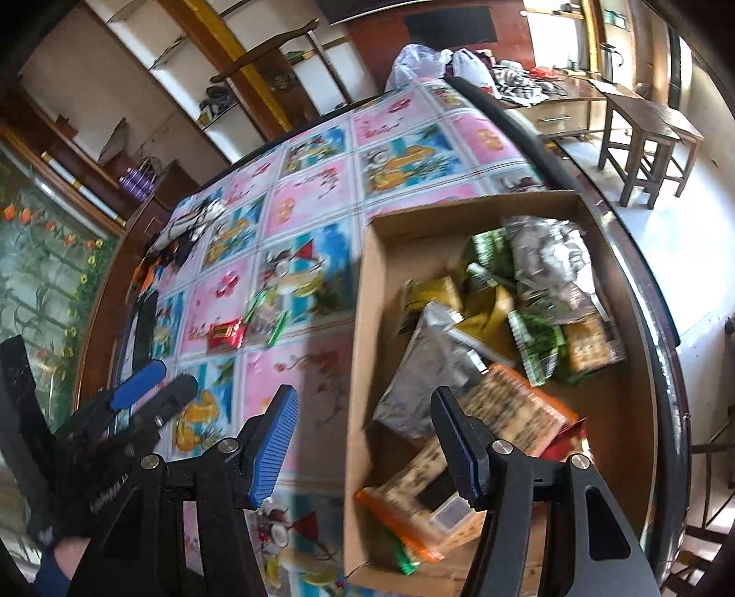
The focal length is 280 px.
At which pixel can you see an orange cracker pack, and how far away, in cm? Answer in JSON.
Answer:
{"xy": [515, 413], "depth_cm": 13.3}

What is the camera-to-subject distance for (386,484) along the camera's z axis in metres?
0.154

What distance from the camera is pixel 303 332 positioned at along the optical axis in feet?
0.910

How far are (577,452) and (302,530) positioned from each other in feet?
0.731

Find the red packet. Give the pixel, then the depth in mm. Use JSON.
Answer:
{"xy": [225, 334], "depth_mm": 293}

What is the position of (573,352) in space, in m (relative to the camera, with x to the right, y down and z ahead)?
(0.142, 0.024, 0.150)

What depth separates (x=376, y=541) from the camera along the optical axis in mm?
166

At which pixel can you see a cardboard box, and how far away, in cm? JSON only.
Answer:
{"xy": [368, 294], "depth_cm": 23.1}

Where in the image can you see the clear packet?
(269, 317)

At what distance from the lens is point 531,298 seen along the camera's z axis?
0.165 metres

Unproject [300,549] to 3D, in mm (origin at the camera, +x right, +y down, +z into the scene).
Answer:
(-55, 207, 183)

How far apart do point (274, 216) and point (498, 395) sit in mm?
374

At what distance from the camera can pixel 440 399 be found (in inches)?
4.12

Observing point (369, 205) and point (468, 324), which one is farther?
point (369, 205)

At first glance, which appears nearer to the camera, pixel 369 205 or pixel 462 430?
pixel 462 430

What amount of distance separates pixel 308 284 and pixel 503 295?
0.202 metres

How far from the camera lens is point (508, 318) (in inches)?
6.32

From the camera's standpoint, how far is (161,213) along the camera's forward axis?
121.3cm

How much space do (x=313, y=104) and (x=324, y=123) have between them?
22.04 inches

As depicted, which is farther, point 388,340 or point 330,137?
point 330,137

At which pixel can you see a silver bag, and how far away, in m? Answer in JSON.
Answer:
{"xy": [427, 368], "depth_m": 0.180}

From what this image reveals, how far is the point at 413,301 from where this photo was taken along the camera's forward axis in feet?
0.692
